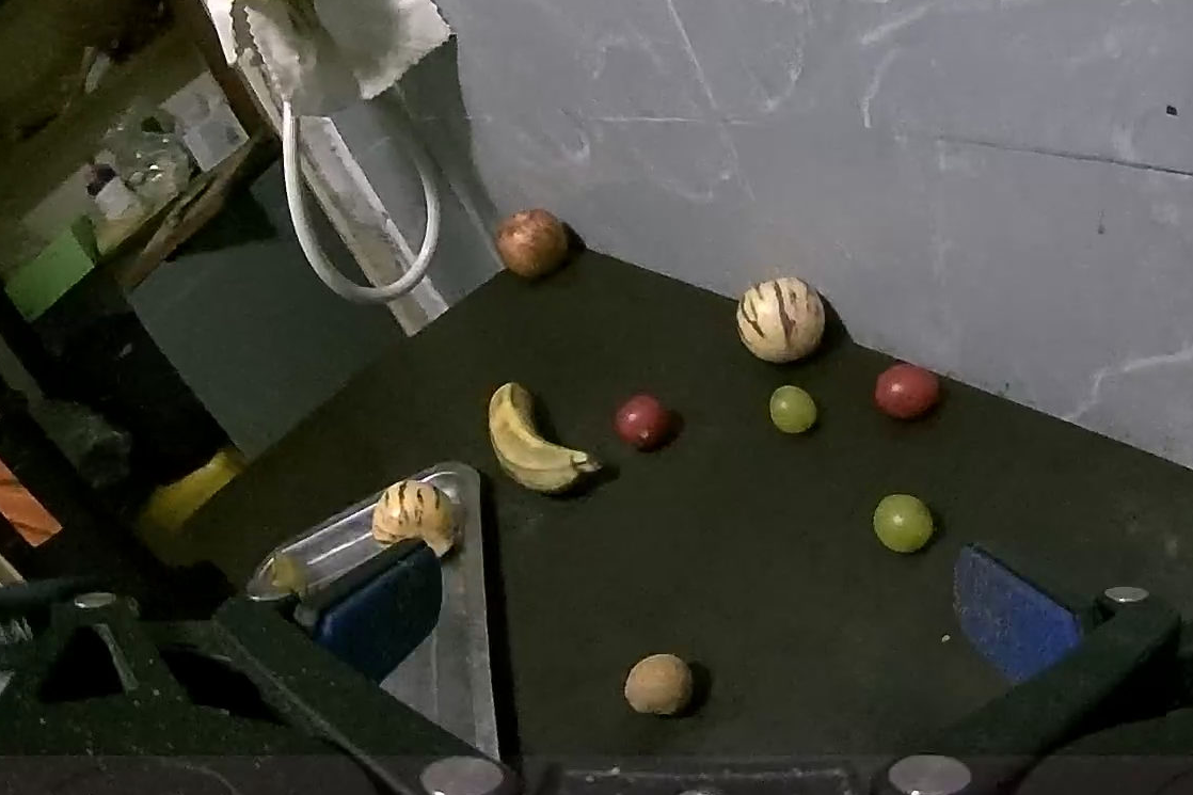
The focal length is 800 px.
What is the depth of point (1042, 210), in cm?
30.6
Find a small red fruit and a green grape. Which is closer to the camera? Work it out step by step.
Small red fruit: pixel (904, 393), depth ≈ 39.7 cm
Green grape: pixel (904, 523), depth ≈ 33.4 cm
Comparison: 33.4 < 39.7
Closer: green grape
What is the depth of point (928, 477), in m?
0.375
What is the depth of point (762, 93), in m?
0.398
